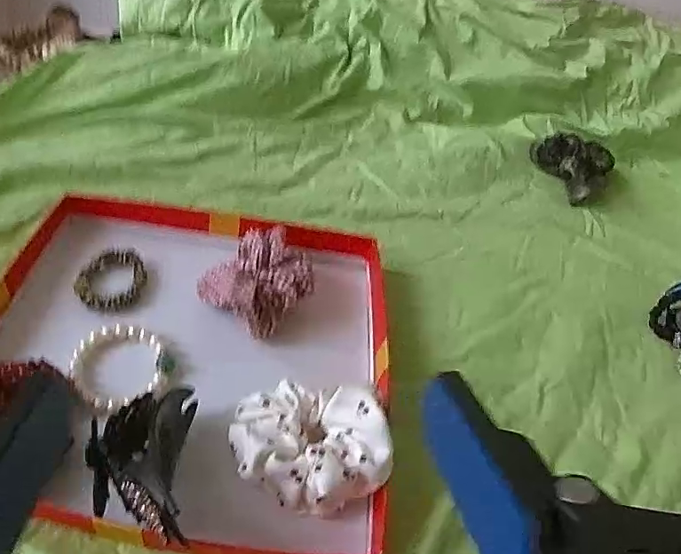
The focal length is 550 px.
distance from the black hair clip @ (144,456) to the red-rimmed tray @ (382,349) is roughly 17 centimeters
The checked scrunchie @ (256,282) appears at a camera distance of 36 centimeters.
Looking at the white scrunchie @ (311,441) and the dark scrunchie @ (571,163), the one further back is the dark scrunchie.
